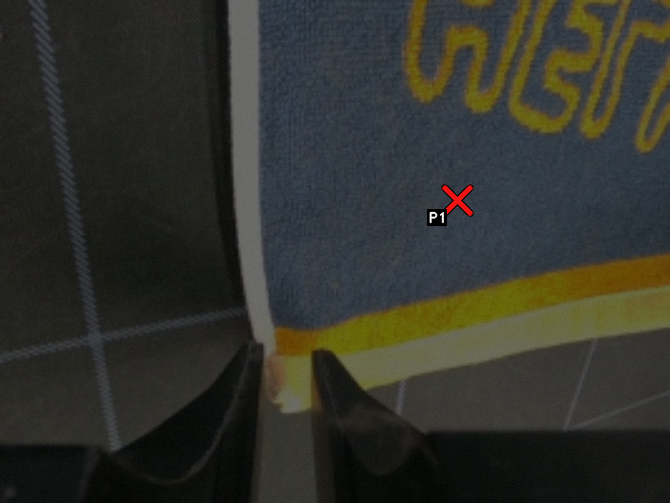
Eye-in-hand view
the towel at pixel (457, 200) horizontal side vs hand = right
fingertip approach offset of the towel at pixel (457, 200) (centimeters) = 5
